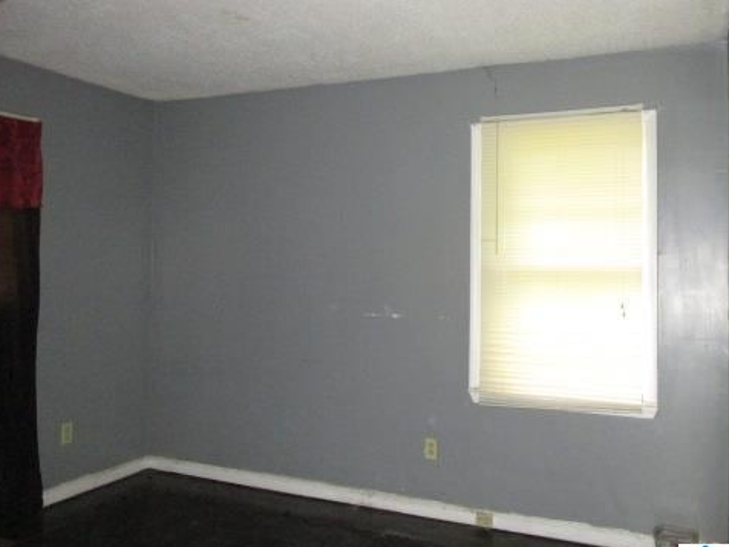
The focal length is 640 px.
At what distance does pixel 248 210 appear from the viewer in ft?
13.0

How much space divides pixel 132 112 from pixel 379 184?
1.73 m

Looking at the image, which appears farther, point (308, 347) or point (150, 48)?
point (308, 347)

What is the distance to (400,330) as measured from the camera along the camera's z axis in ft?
11.6

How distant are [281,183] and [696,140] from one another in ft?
7.37

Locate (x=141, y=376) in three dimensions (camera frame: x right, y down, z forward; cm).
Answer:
(-145, 67, 422)

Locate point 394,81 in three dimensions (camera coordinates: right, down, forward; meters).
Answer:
(0.17, -1.08, 3.55)

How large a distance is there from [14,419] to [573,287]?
290 cm

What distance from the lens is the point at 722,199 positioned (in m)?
2.88

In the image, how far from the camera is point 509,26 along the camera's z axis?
275cm

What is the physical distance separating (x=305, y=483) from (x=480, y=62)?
2.54m

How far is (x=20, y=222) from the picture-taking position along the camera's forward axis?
3.38 m

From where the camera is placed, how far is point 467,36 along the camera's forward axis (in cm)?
287

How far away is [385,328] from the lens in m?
3.58

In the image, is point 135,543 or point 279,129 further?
point 279,129

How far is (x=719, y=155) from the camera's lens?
9.47 feet

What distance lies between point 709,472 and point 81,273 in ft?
11.3

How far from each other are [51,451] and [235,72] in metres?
2.33

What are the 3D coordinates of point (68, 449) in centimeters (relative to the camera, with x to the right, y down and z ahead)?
(-168, 100, 370)

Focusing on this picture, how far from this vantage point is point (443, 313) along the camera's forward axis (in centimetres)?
343
